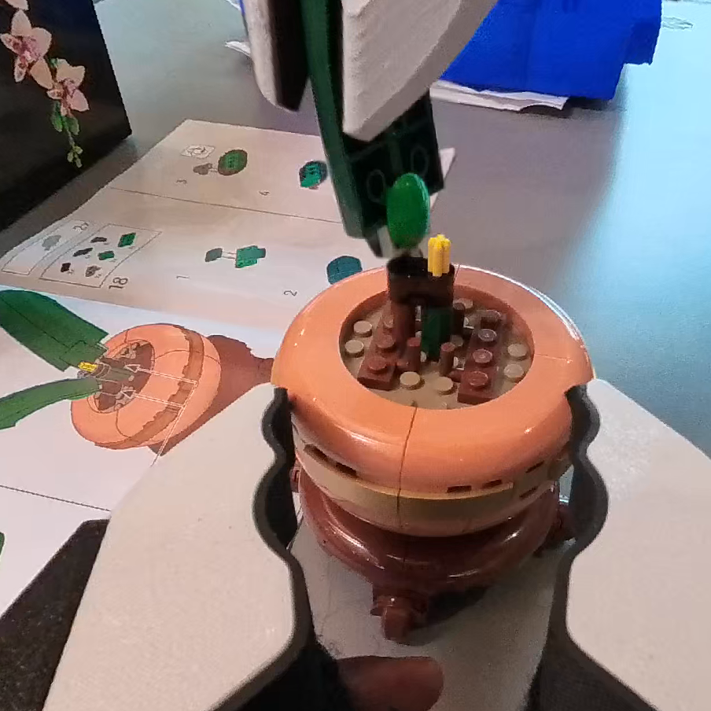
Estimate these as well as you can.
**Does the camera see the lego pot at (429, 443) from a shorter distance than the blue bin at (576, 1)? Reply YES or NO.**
YES

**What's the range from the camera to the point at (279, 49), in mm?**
127

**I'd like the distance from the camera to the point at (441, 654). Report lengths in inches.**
6.5

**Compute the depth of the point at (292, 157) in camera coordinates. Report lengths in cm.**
40.0

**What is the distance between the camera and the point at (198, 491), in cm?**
9.7

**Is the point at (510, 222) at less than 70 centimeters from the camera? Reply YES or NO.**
YES

